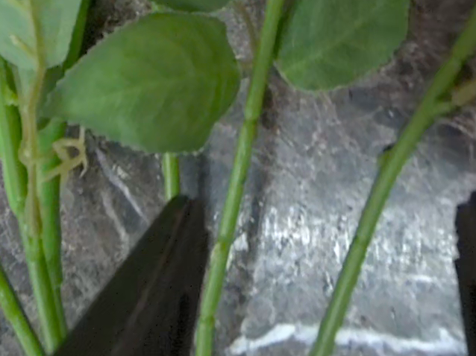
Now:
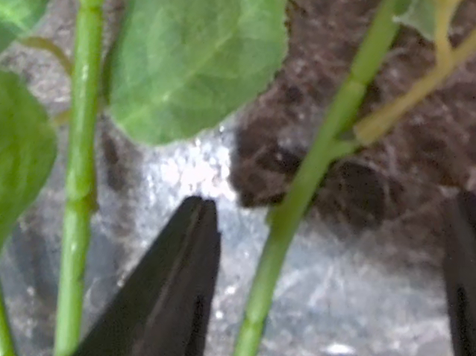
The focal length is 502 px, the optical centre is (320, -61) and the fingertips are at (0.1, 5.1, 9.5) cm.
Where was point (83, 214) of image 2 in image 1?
[249, 137]
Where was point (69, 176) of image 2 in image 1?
[248, 103]
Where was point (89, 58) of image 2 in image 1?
[272, 20]
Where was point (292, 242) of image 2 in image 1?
[394, 183]
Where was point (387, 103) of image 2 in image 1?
out of view
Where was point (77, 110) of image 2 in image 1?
[258, 56]
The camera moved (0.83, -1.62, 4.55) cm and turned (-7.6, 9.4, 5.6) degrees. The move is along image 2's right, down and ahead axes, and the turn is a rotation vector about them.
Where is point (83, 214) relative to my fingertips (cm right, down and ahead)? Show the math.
Same point in image 1: (249, 137)
Lens distortion: small
Without the rotation = (249, 137) rotated by (7.6, -9.4, -5.6) degrees = (184, 78)
Disparity in y = 78 - 214 = -136 px
Pixels from centre = 78 - (-61) = 139 px
Depth = (focal length * move down - pixels from centre * move ahead) / disparity = (502 * (-1.62) - 139 * 4.55) / (-136) = (-813.24 - 632.45) / (-136) = -1445.69 / (-136) = 10.6 cm
Right of the camera: about -5.0 cm
Down from the camera: about 5.4 cm
From the fingertips = (right, down, depth) - fingertips = (-5.0, 5.4, 10.6) - (0.1, 5.1, 9.5) = (-5.1, 0.3, 1.1) cm
Between the fingers? no
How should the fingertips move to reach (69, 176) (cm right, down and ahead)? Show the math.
Same point in image 1: (248, 103)
Lens distortion: small
Without the rotation = (248, 103) rotated by (7.6, -9.4, -5.6) degrees = (179, 46)
Disparity in y = 46 - 176 = -130 px
Pixels from centre = 46 - (-61) = 107 px
Depth = (focal length * move down - pixels from centre * move ahead) / disparity = (502 * (-1.62) - 107 * 4.55) / (-130) = (-813.24 - 486.85) / (-130) = -1300.09 / (-130) = 10.0 cm
Right of the camera: about -5.0 cm
Down from the camera: about 4.4 cm
From the fingertips = (right, down, depth) - fingertips = (-5.0, 4.4, 10.0) - (0.1, 5.1, 9.5) = (-5.1, -0.7, 0.5) cm
Between the fingers? no
